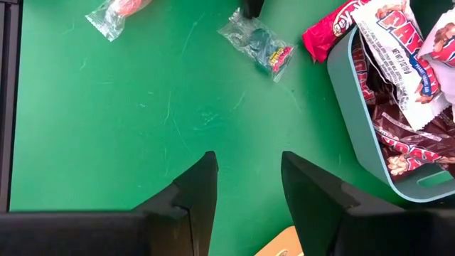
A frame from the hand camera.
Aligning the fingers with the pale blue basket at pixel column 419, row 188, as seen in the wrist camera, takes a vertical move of 5.9cm down.
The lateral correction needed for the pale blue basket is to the right.
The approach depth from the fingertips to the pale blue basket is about 6.5cm.
